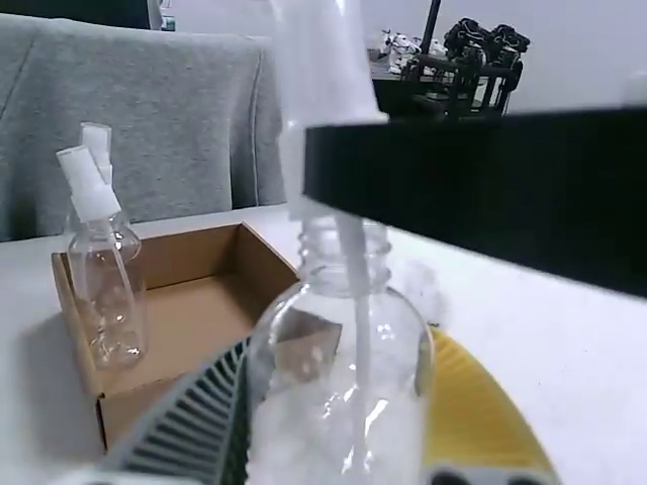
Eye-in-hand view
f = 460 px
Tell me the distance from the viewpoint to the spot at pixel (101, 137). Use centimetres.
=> ~27.6 centimetres.
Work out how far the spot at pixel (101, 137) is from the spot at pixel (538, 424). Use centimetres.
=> ~34.1 centimetres.
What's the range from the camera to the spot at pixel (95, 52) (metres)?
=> ~0.379 metres.
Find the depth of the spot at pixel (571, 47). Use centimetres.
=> ~204.9 centimetres.
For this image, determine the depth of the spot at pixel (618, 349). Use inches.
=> ~15.8 inches.
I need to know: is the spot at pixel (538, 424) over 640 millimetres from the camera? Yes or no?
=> No.
